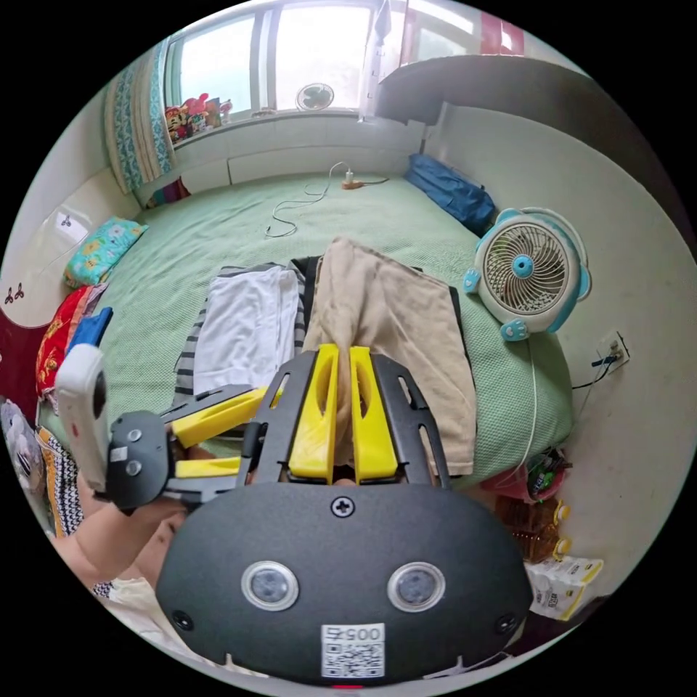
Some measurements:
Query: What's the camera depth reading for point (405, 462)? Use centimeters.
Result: roughly 6.0 centimeters
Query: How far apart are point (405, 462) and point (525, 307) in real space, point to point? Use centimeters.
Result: roughly 42.3 centimeters
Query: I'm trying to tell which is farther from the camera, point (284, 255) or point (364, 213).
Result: point (364, 213)
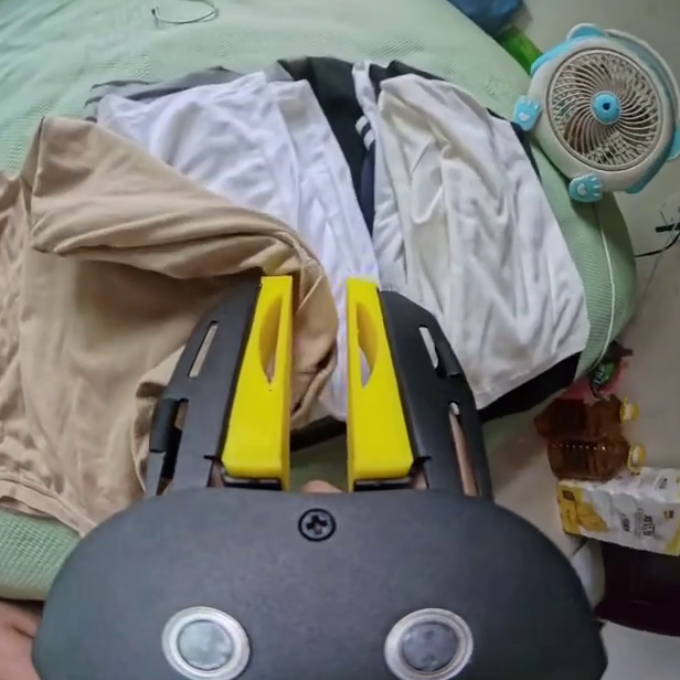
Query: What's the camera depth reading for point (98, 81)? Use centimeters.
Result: roughly 19.8 centimeters
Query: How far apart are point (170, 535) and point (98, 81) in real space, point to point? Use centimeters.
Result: roughly 42.8 centimeters
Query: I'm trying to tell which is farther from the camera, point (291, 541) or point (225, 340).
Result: point (225, 340)
